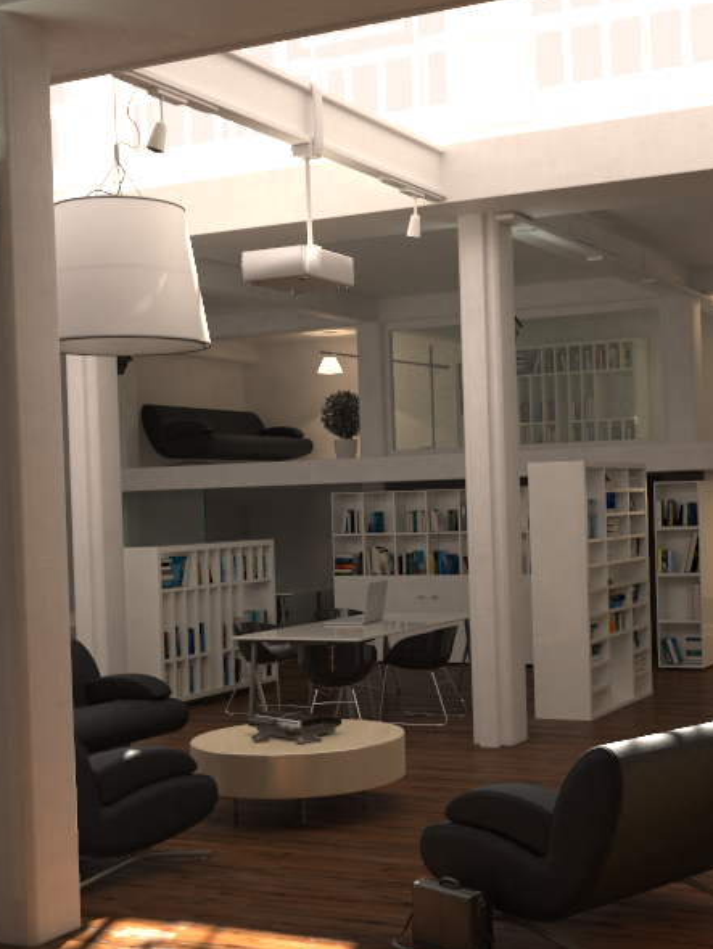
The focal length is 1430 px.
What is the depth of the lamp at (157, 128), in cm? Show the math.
Endpoints: (162, 98), (149, 151)
Physical size ~ 34.7 cm
Size in pixels = sqrt((162 - 149)**2 + (151 - 98)**2) = 55 px
Distance = focal length * physical size / size in pixels = 1430 * 34.7 / 55 = 902.2 cm
